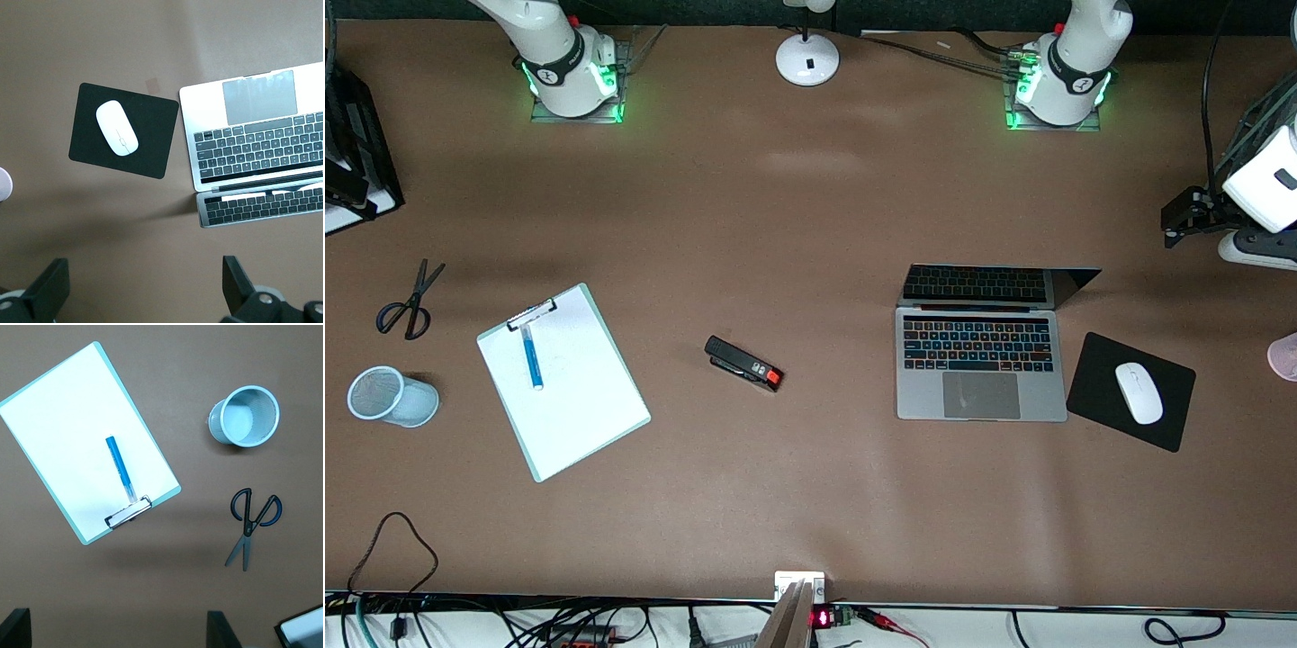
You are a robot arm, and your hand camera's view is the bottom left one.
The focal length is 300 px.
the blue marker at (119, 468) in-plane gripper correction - 2 centimetres left, then 9 centimetres up
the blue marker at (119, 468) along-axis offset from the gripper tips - 40 centimetres
